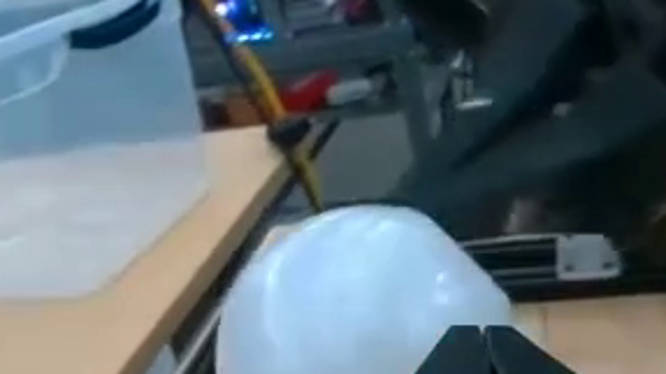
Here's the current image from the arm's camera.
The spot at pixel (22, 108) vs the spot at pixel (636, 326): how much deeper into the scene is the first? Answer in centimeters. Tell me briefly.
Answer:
Something like 14.2 centimeters.
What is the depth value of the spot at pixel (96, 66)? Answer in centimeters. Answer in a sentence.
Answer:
Its depth is about 71.2 centimeters.
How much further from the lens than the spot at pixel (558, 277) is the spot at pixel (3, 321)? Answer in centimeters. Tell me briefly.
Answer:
Something like 16.8 centimeters.
